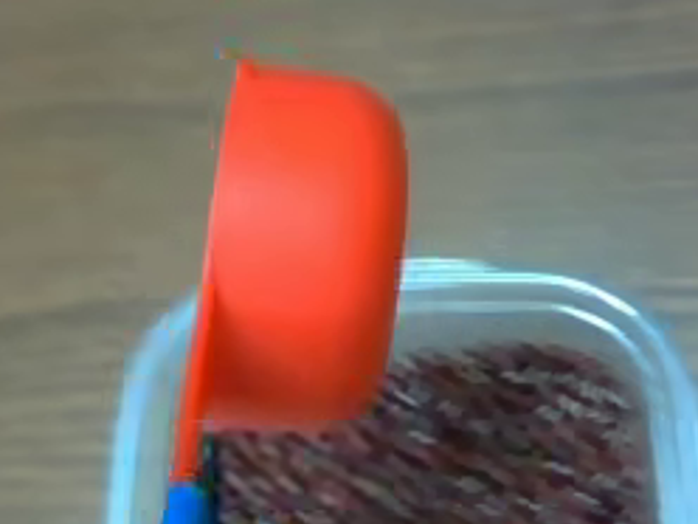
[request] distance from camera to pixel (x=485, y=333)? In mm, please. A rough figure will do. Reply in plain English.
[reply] Pixel (x=485, y=333) is at a depth of 282 mm.
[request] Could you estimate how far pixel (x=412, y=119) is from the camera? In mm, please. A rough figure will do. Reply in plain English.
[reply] From the viewpoint of this photo, pixel (x=412, y=119) is 374 mm away.
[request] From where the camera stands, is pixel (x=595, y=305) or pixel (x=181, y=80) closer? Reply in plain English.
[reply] Between pixel (x=181, y=80) and pixel (x=595, y=305), the nearer to the camera turns out to be pixel (x=595, y=305).
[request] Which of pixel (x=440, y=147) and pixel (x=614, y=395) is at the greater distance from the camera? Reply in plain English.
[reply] Comparing pixel (x=614, y=395) and pixel (x=440, y=147), the more distant object is pixel (x=440, y=147).
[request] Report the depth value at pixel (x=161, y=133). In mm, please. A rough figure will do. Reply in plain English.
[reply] The distance from the camera to pixel (x=161, y=133) is 398 mm.
